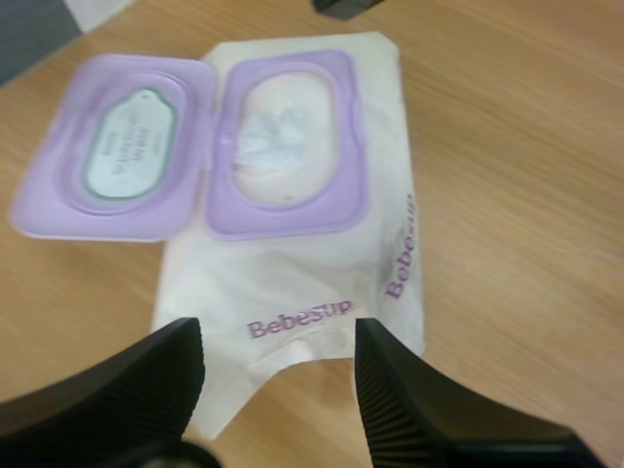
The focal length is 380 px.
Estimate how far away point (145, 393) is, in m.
0.072
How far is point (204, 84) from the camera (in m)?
0.193
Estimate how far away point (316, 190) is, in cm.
15.4
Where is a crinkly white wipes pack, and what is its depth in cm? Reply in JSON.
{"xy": [308, 138], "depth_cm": 16.8}
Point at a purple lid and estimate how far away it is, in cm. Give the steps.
Position in the image: (118, 165)
Opposite edges: (44, 142), (206, 156)
Size in the image = √((206 − 44)² + (156 − 142)²) = 163 px
Physical size ≈ 7.4 cm
Distance from the camera = focal length × physical size ÷ size in the image = 380 × 7.4 ÷ 163 = 17.3 cm
